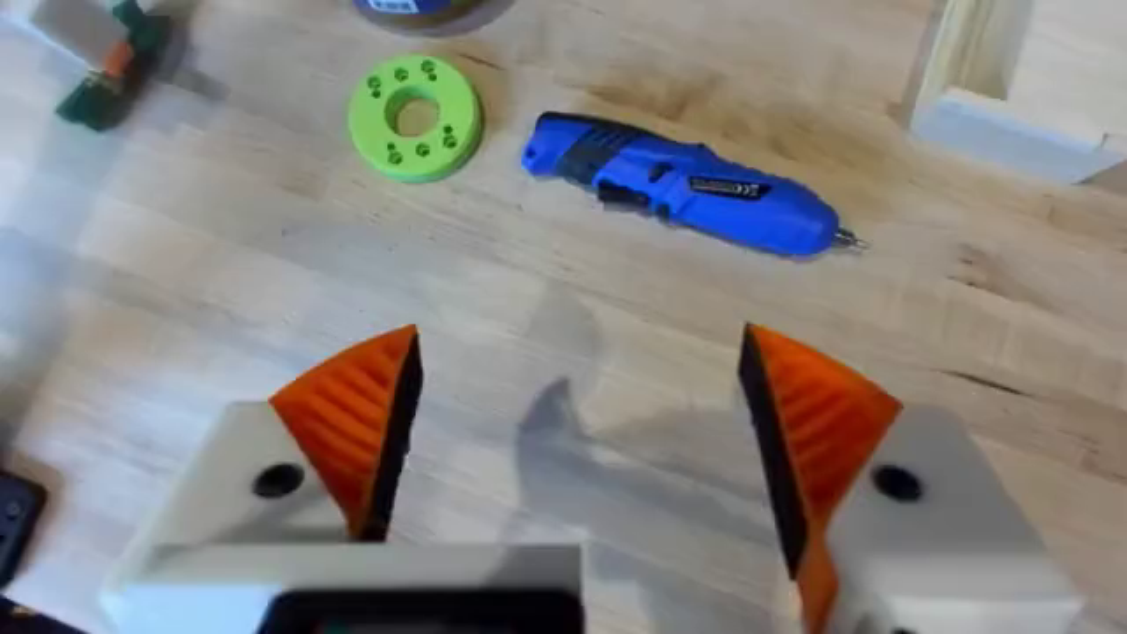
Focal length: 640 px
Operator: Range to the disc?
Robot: The camera is 45.5 centimetres from the disc.
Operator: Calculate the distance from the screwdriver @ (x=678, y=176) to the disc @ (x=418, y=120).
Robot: Just about 19.0 centimetres.
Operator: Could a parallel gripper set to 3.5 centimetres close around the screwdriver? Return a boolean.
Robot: False
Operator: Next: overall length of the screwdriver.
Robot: It measures roughly 22.4 centimetres.
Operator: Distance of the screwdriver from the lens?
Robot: About 40.1 centimetres from the camera.
